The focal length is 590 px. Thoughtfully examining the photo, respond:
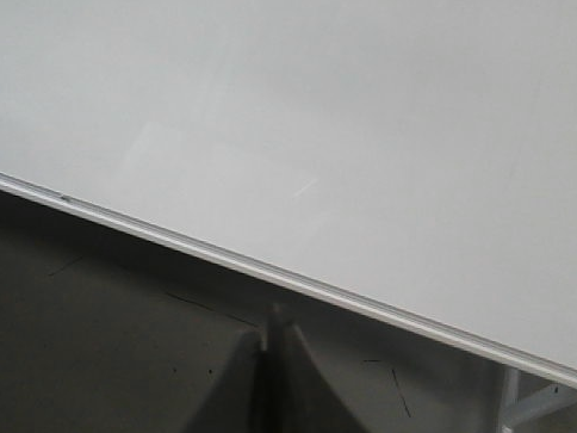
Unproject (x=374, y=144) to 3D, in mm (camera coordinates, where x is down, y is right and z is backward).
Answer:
(-53, 63, -435)

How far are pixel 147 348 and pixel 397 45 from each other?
0.915 meters

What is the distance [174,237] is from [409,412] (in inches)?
31.36

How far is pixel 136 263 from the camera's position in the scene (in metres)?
1.241

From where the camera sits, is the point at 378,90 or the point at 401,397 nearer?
the point at 378,90

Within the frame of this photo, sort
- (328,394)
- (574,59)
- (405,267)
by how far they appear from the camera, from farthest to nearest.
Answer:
(405,267) → (574,59) → (328,394)

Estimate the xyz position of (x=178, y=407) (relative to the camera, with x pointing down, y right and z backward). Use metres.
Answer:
(0.361, -0.209, -1.108)

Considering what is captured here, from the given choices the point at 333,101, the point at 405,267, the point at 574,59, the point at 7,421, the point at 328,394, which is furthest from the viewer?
the point at 7,421

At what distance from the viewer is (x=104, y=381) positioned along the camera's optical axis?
1.120 meters

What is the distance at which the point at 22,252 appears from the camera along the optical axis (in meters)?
1.236

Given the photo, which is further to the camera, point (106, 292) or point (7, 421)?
point (106, 292)

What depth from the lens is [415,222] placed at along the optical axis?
0.457 m

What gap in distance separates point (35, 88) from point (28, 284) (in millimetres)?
833

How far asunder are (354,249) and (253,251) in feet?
0.286

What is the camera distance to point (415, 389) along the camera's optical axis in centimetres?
116.9

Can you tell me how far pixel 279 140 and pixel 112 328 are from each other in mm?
848

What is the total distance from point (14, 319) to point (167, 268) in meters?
0.317

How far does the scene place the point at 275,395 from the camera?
3.44 inches

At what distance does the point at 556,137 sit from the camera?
40.6 cm

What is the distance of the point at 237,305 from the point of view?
1211 mm

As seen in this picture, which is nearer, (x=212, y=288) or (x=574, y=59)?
(x=574, y=59)

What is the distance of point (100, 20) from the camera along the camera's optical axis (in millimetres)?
439

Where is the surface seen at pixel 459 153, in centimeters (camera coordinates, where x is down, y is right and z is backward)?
(-4.5, 12.1, -42.5)
